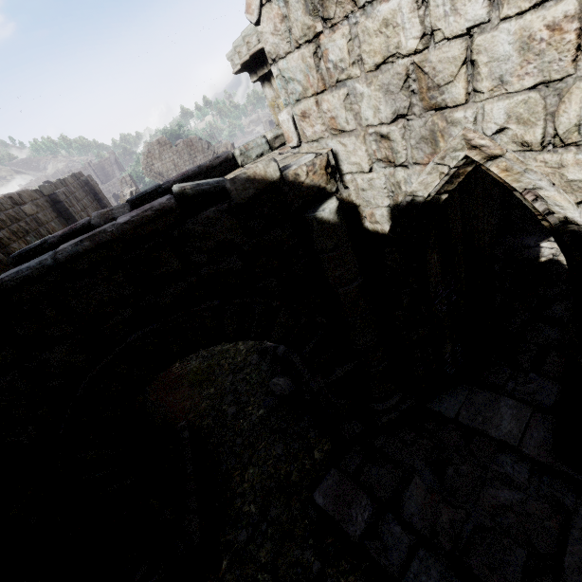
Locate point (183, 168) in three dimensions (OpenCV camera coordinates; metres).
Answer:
(-7.86, -8.98, 22.07)

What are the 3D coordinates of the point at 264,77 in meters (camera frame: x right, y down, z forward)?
(-0.37, -3.01, 4.26)

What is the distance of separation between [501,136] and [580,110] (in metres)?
0.43

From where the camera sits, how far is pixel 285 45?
2965mm

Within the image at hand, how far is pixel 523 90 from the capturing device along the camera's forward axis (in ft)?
6.58

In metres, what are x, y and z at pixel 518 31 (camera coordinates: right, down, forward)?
(1.39, -1.59, 1.86)

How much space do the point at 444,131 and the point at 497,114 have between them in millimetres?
378

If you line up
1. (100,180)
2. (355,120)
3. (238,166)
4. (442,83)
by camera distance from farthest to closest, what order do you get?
1. (100,180)
2. (238,166)
3. (355,120)
4. (442,83)

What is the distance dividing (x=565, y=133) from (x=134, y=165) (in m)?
56.1

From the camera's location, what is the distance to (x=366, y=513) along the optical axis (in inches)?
165

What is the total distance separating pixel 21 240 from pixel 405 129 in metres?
11.1

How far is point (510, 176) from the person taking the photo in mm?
2347

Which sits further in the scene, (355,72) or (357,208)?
(357,208)

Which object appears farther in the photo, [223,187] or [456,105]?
[223,187]

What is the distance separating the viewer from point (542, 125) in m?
2.05

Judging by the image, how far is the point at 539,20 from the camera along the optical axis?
1775 mm

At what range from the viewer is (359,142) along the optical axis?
3057mm

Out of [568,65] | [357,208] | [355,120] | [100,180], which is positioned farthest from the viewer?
[100,180]

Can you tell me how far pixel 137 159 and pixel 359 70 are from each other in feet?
179

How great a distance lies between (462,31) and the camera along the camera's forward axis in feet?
6.67

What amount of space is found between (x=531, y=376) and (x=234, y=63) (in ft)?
21.3

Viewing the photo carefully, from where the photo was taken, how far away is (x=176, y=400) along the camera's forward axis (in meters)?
8.47

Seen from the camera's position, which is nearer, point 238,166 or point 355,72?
point 355,72
